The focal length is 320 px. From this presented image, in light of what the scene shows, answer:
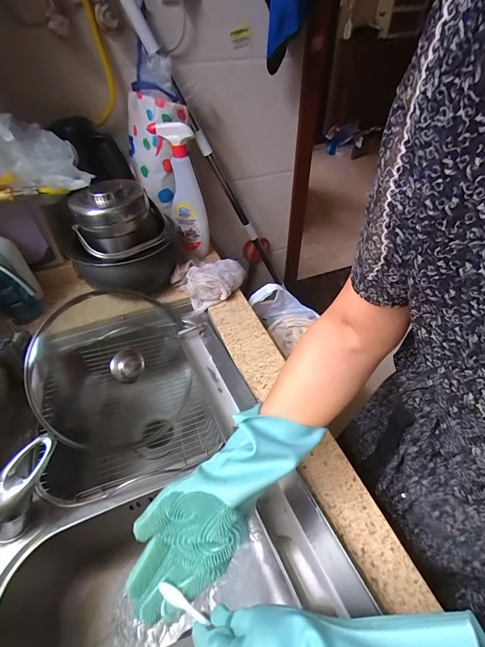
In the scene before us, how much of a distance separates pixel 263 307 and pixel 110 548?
0.569 m

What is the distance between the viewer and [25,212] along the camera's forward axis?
64.7cm

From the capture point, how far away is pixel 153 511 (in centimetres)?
35.7

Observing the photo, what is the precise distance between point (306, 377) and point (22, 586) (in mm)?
523

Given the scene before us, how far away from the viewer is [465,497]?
0.314 m

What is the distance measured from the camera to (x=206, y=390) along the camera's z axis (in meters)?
0.579

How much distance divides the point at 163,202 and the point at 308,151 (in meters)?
0.619

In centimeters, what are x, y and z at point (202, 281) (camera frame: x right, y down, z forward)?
(-8.5, -9.0, 67.8)

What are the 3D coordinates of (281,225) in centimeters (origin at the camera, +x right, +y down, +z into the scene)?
(15.4, -39.2, 125.9)

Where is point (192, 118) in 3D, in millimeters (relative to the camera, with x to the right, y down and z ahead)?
(-126, -513, 786)

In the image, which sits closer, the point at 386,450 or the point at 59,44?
the point at 386,450

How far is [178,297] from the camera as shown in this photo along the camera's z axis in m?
0.733

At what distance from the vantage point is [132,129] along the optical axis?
80.5 cm

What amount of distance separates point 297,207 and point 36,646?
1.393m

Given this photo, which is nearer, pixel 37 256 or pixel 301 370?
pixel 301 370

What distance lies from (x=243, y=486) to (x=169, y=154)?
75.4cm

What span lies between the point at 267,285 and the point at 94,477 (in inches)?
20.43

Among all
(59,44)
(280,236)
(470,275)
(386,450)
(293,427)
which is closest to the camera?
(470,275)

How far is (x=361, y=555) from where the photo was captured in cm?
37.5

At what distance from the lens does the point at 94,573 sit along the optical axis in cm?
51.8

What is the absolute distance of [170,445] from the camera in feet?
2.086

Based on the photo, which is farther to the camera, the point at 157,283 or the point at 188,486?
the point at 157,283

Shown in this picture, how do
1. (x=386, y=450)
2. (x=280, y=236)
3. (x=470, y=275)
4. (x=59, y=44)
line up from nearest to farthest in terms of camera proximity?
(x=470, y=275), (x=386, y=450), (x=59, y=44), (x=280, y=236)
